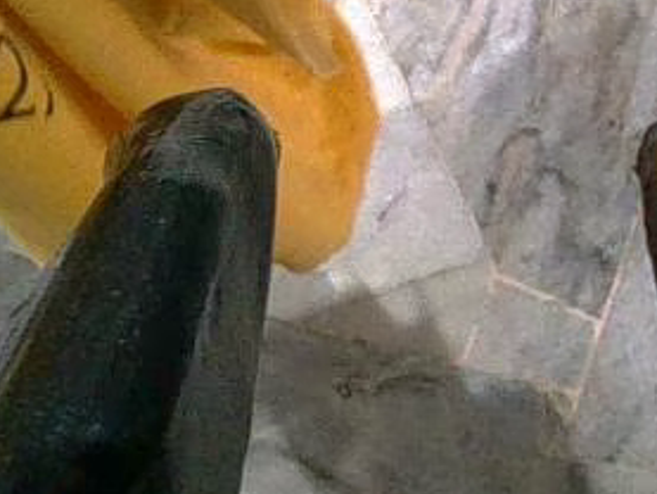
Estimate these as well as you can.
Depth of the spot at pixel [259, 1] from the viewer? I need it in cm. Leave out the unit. 24.3
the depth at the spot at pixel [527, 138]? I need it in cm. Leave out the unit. 77.9
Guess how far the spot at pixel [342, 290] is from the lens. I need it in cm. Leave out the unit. 76.4
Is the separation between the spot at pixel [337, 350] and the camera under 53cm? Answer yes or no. No
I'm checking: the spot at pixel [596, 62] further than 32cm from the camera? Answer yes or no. Yes
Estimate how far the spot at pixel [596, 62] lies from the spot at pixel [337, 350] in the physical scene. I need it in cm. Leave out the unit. 32.2
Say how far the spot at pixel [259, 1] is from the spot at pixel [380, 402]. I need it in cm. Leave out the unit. 52.8
